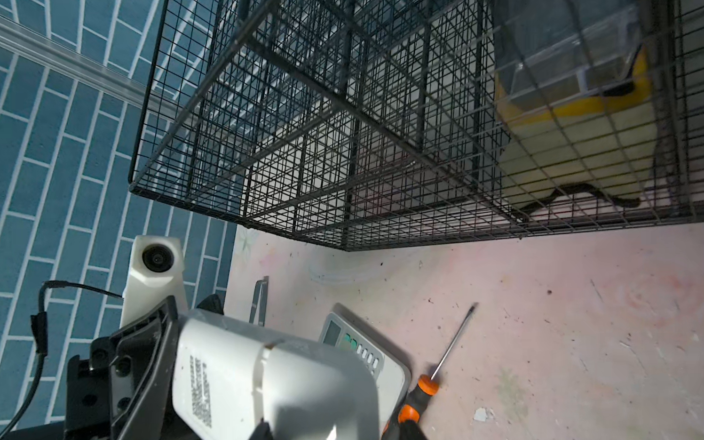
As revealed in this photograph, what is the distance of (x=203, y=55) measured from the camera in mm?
554

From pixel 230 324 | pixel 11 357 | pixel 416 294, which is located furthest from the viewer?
pixel 11 357

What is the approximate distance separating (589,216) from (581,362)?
9.6 centimetres

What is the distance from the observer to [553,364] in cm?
23.0

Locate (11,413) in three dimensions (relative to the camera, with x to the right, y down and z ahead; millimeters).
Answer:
(-558, 295, 457)

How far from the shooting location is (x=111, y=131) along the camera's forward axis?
2.043 feet

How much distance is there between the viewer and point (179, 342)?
0.146 m

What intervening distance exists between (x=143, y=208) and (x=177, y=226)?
0.073 metres

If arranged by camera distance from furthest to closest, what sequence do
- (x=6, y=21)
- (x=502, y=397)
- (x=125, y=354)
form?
1. (x=6, y=21)
2. (x=502, y=397)
3. (x=125, y=354)

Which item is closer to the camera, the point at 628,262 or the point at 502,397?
the point at 628,262

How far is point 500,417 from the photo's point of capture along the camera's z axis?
243 millimetres

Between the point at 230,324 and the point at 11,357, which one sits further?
the point at 11,357

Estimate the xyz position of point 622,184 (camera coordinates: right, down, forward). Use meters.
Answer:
(0.160, -0.019, 0.202)

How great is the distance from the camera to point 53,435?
179mm

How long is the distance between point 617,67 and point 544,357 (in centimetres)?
17.6

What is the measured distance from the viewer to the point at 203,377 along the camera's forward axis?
0.394 ft

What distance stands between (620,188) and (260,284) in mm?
496

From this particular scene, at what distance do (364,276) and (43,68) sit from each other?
26.68 inches

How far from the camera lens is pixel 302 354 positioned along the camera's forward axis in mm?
85

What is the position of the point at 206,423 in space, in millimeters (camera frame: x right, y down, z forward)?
(-58, 76, 116)

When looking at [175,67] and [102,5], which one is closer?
[102,5]

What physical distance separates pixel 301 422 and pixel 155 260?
18.1 centimetres

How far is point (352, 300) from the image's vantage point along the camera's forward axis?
0.390 m
